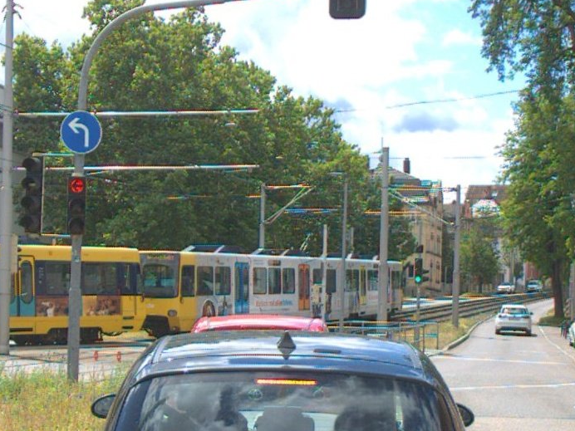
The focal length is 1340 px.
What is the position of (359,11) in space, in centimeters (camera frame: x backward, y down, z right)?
(-1888, -269, 99)

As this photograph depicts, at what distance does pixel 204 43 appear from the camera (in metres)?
79.5

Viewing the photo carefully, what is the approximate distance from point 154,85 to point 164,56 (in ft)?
9.10

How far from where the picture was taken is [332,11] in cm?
1896

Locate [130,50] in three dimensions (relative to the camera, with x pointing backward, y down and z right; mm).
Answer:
(-74376, -8667, -8720)

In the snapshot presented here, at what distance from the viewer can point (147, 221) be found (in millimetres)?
70827

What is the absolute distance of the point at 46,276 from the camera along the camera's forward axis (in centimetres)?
4717

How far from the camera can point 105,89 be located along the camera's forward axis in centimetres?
7420

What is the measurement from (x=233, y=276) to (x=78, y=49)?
27523 millimetres

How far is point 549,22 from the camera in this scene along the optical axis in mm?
40139

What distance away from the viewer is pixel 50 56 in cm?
7710

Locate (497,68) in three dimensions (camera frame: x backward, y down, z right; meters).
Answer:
(-39.19, -4.00, 6.01)

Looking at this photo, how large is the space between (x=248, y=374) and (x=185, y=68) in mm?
71674

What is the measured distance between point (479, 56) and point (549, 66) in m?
2.18

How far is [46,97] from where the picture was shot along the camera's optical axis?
7616cm

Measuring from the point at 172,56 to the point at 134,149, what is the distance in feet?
18.4

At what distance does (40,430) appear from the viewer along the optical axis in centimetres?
1372
